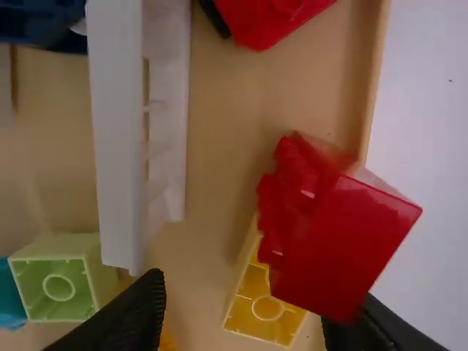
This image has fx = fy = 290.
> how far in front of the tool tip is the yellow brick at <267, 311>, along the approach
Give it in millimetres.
12 millimetres
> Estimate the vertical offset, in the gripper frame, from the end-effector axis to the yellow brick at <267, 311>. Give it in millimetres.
30 millimetres down
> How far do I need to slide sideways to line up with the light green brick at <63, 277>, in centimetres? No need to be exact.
7 centimetres left
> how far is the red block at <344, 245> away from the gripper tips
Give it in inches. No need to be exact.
2 inches
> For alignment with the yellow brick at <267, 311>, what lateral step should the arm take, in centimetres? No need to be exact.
1 centimetre right
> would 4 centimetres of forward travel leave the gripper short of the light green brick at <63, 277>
no
